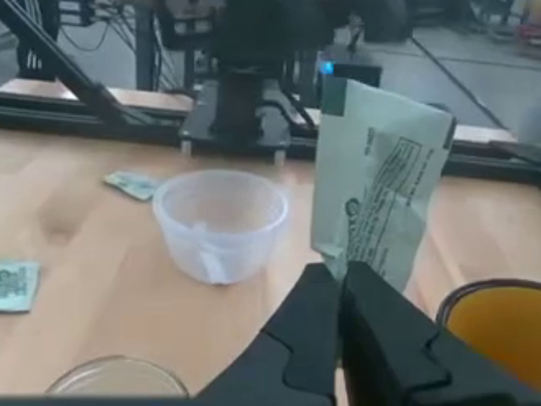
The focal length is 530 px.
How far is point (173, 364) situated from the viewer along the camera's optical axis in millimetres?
327

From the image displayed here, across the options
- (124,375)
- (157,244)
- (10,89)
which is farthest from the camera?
(10,89)

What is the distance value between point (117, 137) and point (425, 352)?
0.582 m

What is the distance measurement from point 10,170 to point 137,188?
128 mm

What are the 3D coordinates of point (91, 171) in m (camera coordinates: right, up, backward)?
(-0.179, 0.031, -0.538)

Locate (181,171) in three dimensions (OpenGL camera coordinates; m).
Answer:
(-0.092, 0.032, -0.559)

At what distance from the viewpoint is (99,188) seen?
1.672 ft

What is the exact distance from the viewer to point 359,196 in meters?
0.102

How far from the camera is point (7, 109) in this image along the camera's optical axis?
2.020 ft

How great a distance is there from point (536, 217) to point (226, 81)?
36.3 centimetres

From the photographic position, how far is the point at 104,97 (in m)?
0.600

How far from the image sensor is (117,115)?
608 mm

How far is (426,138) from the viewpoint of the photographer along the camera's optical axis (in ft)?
0.325

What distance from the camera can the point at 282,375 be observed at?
0.065 metres

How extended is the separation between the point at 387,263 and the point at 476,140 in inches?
25.15

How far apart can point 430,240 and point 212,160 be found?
0.809 ft

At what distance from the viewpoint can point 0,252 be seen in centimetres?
41.0

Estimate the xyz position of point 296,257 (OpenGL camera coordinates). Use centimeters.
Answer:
(2.2, -4.5, -44.3)

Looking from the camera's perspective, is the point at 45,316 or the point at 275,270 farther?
the point at 275,270

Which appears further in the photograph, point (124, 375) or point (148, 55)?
point (148, 55)

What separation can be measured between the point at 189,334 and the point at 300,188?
0.241 metres

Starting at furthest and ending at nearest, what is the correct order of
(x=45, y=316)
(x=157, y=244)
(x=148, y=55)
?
(x=148, y=55)
(x=157, y=244)
(x=45, y=316)

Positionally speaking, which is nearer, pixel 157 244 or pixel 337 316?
pixel 337 316
